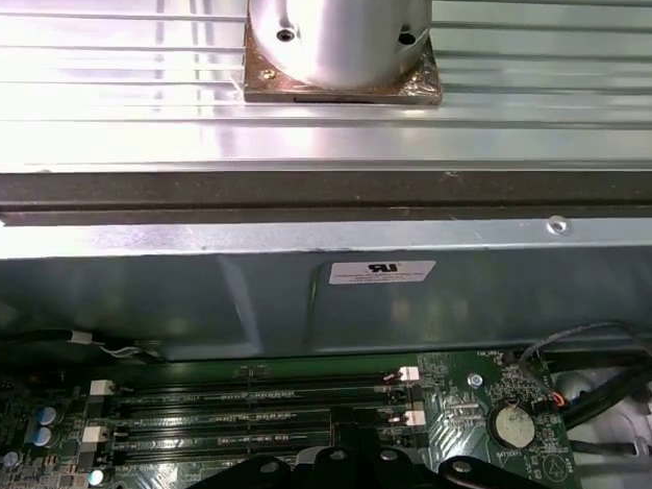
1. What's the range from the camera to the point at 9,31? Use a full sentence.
Along the camera's viewing axis, the point at 9,31 is 33.3 cm out.
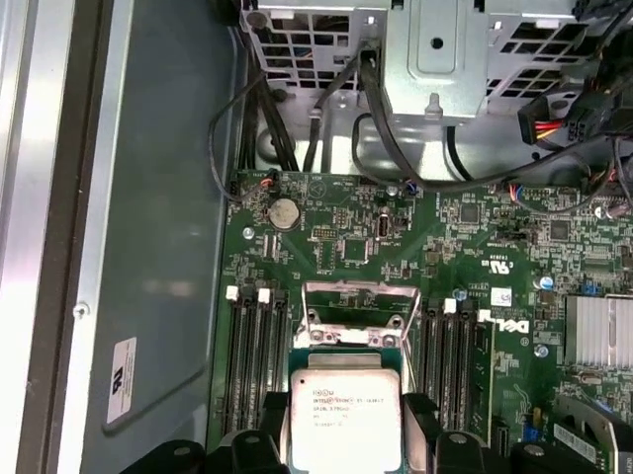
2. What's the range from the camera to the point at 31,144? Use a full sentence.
Along the camera's viewing axis, the point at 31,144 is 12.0 cm out.
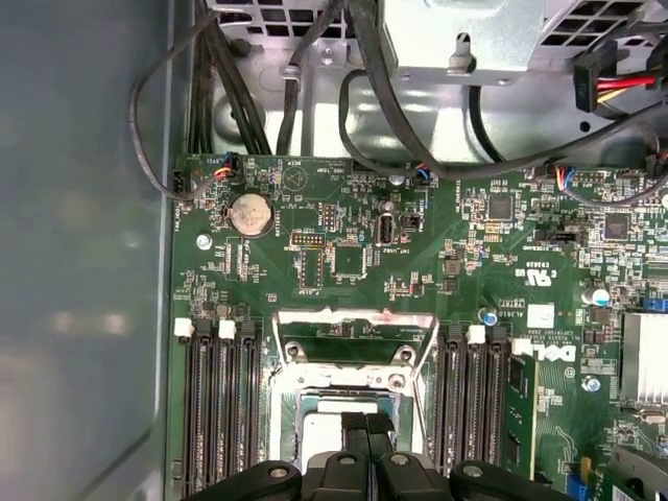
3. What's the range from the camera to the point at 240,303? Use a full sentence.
Along the camera's viewing axis, the point at 240,303 is 20.6 cm out.
